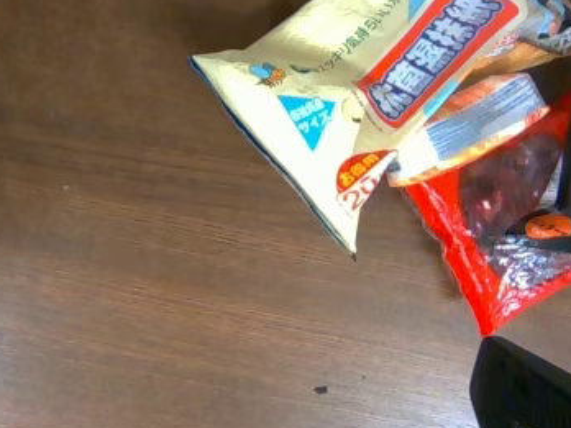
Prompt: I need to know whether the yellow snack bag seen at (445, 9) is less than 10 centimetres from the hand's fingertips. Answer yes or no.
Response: No.

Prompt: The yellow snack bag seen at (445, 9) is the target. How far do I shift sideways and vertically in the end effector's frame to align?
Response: 12.2 centimetres to the right, then 3.1 centimetres up.

